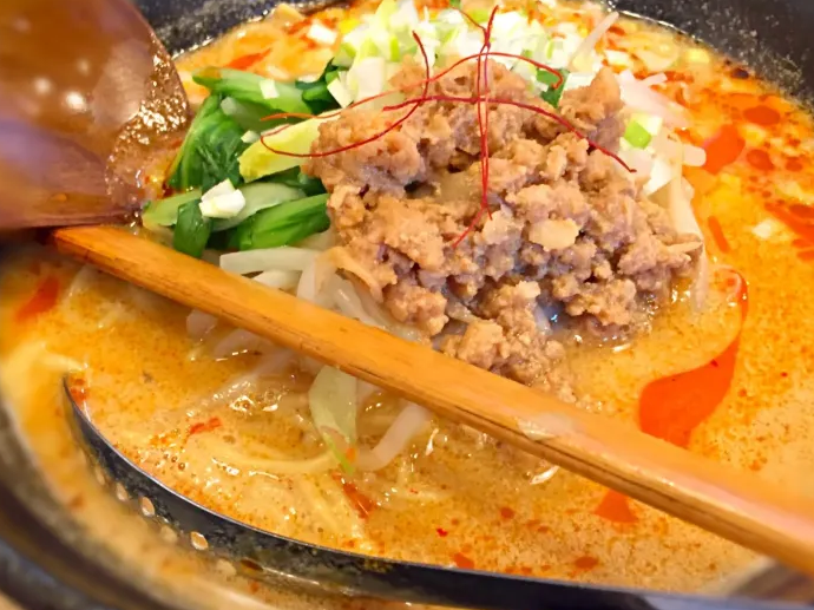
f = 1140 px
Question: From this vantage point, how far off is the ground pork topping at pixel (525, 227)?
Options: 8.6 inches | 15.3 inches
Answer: 8.6 inches

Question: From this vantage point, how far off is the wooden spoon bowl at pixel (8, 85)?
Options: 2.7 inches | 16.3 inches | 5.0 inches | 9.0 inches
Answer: 9.0 inches

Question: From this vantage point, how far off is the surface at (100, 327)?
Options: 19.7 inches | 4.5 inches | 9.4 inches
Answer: 9.4 inches

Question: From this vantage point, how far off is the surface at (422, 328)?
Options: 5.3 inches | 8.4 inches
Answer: 8.4 inches

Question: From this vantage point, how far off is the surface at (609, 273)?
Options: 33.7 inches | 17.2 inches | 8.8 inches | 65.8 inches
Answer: 8.8 inches

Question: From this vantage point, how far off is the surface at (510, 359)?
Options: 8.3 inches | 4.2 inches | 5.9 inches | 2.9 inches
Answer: 8.3 inches

